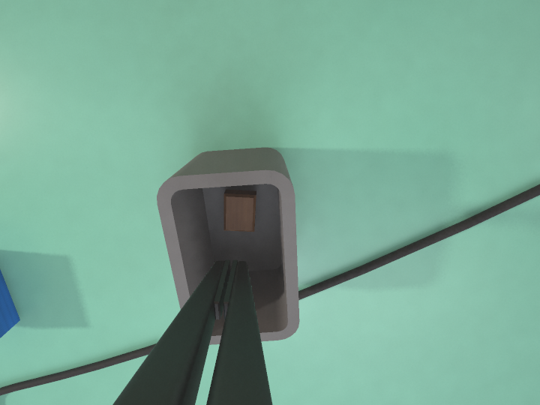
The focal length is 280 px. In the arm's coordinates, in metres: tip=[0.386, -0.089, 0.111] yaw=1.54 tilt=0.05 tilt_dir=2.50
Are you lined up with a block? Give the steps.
Block: at (239, 210)
Spot straight below the gripper: (243, 207)
Offset right in the picture ≈ -0.003 m
Offset up in the picture ≈ -0.001 m
Picture right, in the arm's axes = (cos(yaw), sin(yaw)) = (cos(1.54), sin(1.54)) = (0.031, 1.000)
Picture up, in the arm's axes = (-sin(yaw), cos(yaw)) = (-1.000, 0.031)
Move = offset right × picture right + offset up × picture up = -0.003 × (0.031, 1.000) + (-0.001) × (-1.000, 0.031) = (0.001, -0.003) m
Goal = tip + move = (0.386, -0.089) + (0.001, -0.003) = (0.387, -0.092) m
Distance to move = √(0.001² + (-0.003)²) = 0.003 m
Lined up (within 0.02 m)? 0.003 < 0.02, so yes
